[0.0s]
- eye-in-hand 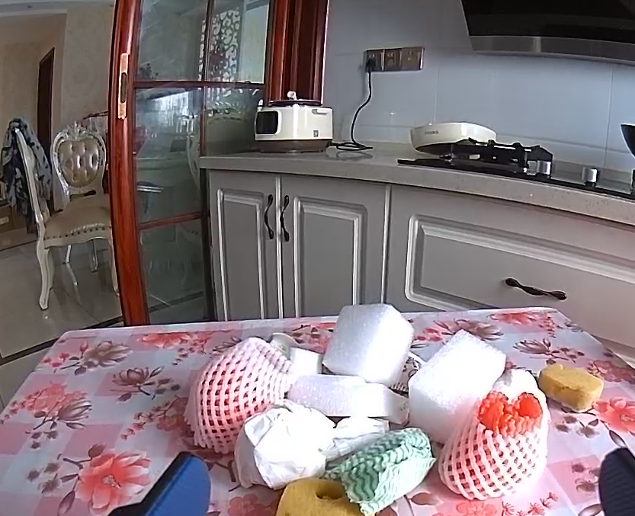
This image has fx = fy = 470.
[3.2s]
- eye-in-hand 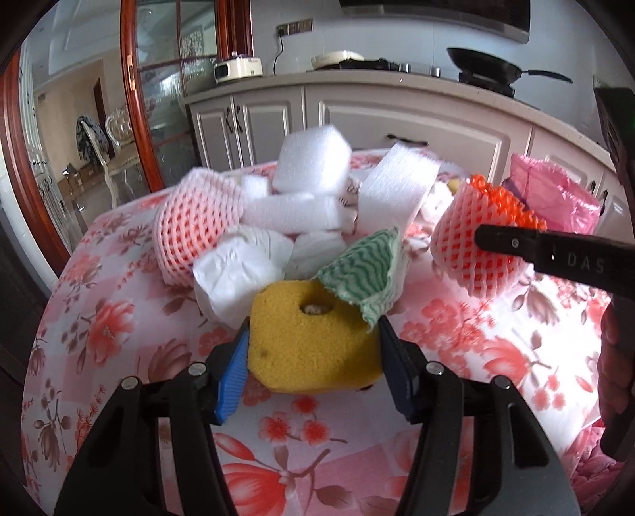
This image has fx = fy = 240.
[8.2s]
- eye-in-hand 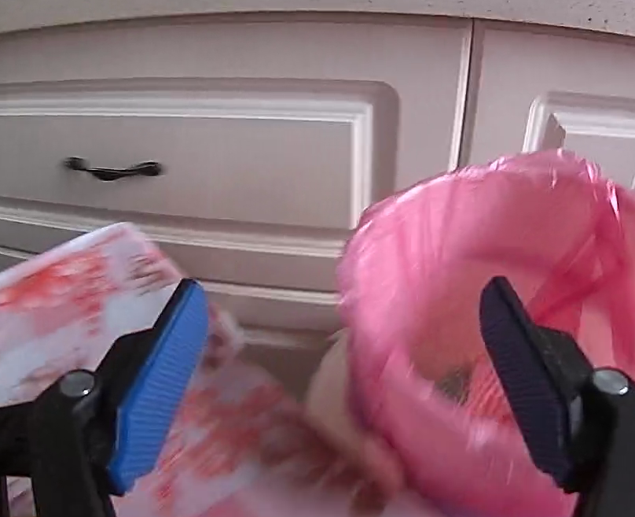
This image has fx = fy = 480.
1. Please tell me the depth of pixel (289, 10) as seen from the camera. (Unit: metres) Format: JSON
{"estimate_m": 0.36}
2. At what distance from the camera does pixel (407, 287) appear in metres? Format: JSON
{"estimate_m": 0.35}
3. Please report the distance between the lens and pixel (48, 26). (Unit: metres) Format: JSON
{"estimate_m": 0.37}
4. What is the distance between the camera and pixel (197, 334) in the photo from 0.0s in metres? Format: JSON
{"estimate_m": 0.65}
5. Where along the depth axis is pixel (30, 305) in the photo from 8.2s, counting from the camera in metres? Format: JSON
{"estimate_m": 0.32}
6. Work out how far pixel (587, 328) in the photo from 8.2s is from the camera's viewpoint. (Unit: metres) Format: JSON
{"estimate_m": 0.34}
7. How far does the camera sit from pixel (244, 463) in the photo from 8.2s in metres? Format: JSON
{"estimate_m": 0.24}
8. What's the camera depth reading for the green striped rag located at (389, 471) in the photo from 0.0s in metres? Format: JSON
{"estimate_m": 0.30}
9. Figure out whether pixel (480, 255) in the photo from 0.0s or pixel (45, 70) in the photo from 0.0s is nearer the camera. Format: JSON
{"estimate": "pixel (480, 255) in the photo from 0.0s"}
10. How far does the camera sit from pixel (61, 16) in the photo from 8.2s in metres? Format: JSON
{"estimate_m": 0.36}
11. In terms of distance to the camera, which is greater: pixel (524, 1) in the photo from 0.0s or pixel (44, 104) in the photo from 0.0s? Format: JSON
{"estimate": "pixel (44, 104) in the photo from 0.0s"}
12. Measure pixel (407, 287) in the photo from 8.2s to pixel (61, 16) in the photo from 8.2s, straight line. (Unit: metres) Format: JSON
{"estimate_m": 0.39}
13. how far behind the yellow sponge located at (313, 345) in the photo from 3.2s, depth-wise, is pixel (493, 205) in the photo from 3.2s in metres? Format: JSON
{"estimate_m": 0.03}
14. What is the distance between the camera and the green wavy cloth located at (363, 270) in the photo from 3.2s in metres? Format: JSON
{"estimate_m": 0.12}
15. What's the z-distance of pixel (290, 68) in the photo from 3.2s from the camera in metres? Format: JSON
{"estimate_m": 1.14}
